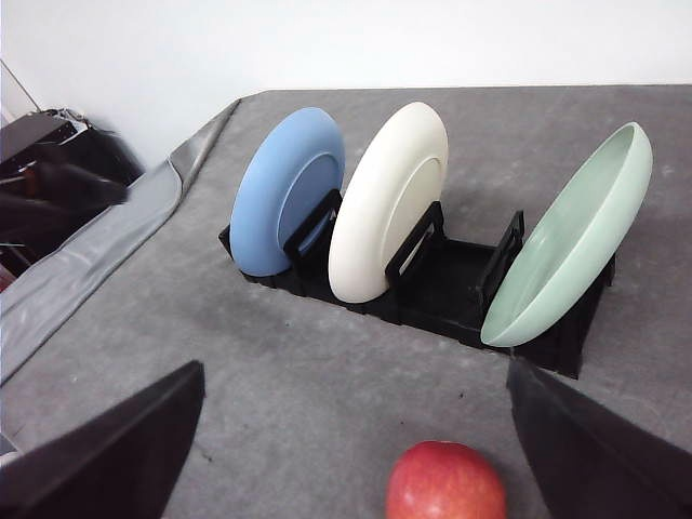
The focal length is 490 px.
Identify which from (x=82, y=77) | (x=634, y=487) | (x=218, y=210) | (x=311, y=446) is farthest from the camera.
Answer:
(x=82, y=77)

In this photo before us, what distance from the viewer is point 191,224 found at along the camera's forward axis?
30.94 inches

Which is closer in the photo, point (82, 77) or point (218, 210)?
point (218, 210)

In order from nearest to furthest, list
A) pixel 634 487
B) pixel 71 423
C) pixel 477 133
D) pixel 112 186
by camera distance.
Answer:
pixel 634 487, pixel 112 186, pixel 71 423, pixel 477 133

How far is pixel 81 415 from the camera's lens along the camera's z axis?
0.553 m

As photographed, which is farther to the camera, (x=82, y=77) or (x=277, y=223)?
(x=82, y=77)

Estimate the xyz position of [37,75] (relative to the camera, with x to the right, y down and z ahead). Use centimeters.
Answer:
(-114.3, -65.8, 175.9)

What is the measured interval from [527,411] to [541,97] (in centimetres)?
69.4

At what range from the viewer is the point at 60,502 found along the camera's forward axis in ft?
0.233

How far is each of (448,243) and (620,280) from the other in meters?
0.170

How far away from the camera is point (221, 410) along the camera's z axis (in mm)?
493

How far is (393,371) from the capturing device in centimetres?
46.0

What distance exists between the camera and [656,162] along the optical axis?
1.771 ft

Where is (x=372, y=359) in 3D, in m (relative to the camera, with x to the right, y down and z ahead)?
(0.017, 0.099, 0.477)

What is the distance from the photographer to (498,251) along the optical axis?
42.8 centimetres

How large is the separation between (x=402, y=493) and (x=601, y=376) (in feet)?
0.633

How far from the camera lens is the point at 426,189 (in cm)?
46.7

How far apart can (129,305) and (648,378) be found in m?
0.617

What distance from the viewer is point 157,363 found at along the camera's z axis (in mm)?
575

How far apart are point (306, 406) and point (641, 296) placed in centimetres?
31.6

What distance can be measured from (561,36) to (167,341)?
658 millimetres

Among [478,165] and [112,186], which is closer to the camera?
[112,186]

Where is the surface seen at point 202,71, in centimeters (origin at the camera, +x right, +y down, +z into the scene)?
(-37.1, -45.2, 119.3)
